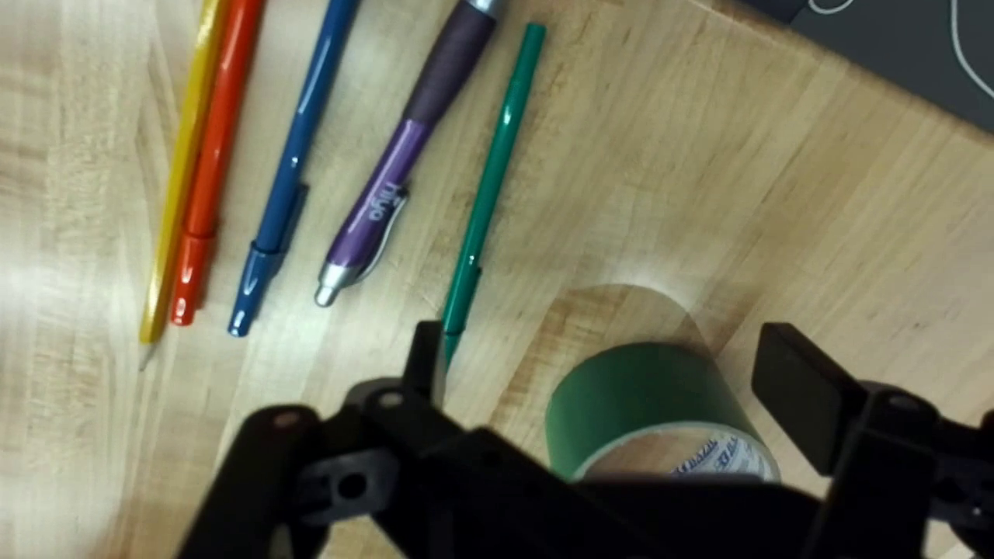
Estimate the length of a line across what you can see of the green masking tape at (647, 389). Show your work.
Actual size: about 7.8 cm
Opposite edges: (547, 411), (743, 411)
Apparent size = 743 - 547 = 196 px
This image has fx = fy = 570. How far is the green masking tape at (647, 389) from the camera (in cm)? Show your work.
Depth = focal length * actual size / apparent size = 570 * 7.8 / 196 = 22.7 cm
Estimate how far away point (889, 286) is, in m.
0.232
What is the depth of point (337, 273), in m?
0.205
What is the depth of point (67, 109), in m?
0.187
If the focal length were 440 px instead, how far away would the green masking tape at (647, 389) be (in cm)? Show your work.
Depth = focal length * actual size / apparent size = 440 * 7.8 / 196 = 17.5 cm
